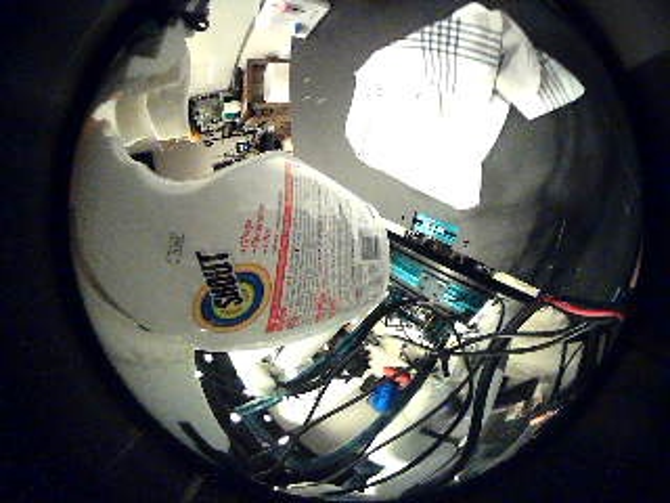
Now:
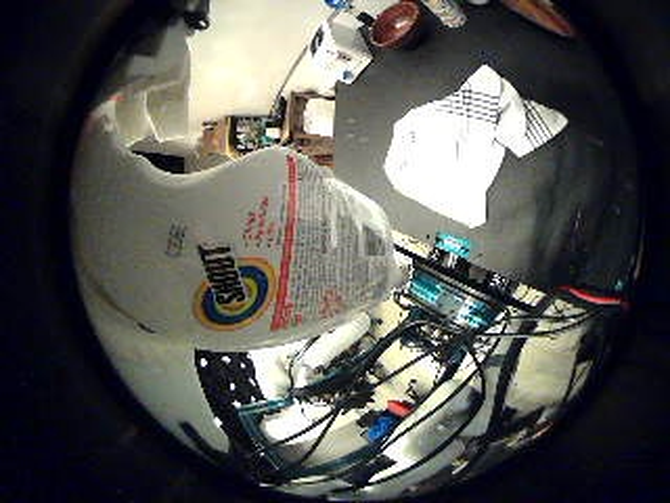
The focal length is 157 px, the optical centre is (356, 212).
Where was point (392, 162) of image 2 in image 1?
[354, 126]
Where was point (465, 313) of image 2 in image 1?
[450, 297]
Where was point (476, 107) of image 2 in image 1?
[468, 43]
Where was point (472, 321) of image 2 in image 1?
[457, 305]
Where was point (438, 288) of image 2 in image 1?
[419, 271]
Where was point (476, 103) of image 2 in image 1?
[468, 38]
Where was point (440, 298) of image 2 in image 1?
[422, 281]
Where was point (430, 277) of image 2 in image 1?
[409, 259]
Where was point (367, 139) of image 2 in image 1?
[325, 100]
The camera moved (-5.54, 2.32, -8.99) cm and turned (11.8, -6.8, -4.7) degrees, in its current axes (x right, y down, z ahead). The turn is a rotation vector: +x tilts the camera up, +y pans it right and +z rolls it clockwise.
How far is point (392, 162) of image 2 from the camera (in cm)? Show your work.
Match in image 1: (354, 126)
Lens distortion: small
Corrected for the turn = (354, 126) rotated by (-11.8, 6.8, 4.7) degrees = (377, 165)
Shift in x = 377 - 392 = -15 px
Pixels from centre = 377 - 356 = 21 px
Depth = (focal length * move right - pixels from centre * move ahead) / shift = (157 * (-5.54) - 21 * (-8.99)) / (-15) = (-869.78 - (-188.79)) / (-15) = -680.99 / (-15) = 45.4 cm
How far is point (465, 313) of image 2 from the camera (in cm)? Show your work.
Match in image 1: (450, 297)
Lens distortion: too large to triangulate
Depth ≈ 38.2 cm
